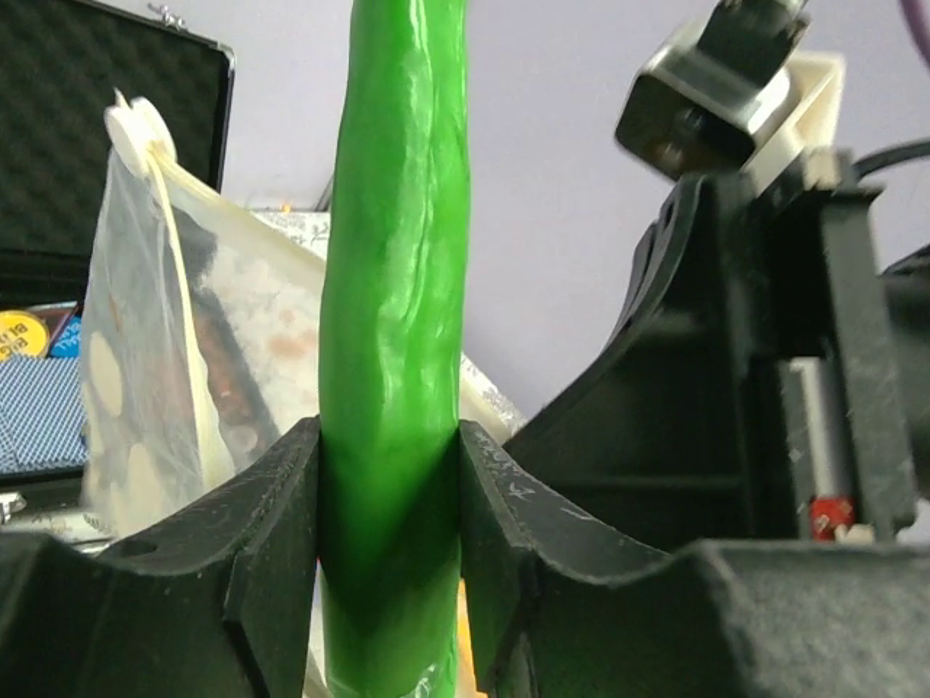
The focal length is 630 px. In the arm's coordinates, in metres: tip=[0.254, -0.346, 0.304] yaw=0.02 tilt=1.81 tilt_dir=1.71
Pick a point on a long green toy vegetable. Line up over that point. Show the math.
Long green toy vegetable: pixel (401, 202)
Spot straight below the gripper: (389, 434)
Error right in the image ≈ -0.023 m
Error up in the image ≈ 0.003 m
Image right, in the arm's axes = (cos(yaw), sin(yaw)) = (cos(0.02), sin(0.02)) = (1.000, 0.020)
Image up, in the arm's axes = (-sin(yaw), cos(yaw)) = (-0.020, 1.000)
Move = error right · image right + error up · image up = -0.023 · (1.000, 0.020) + 0.003 · (-0.020, 1.000) = (-0.023, 0.003) m
New position = tip + move = (0.254, -0.346) + (-0.023, 0.003) = (0.231, -0.343) m
Length of the move = √((-0.023)² + 0.003²) = 0.023 m
Lined up before the move (within 0.02 m)? 0.023 ≥ 0.02, so no
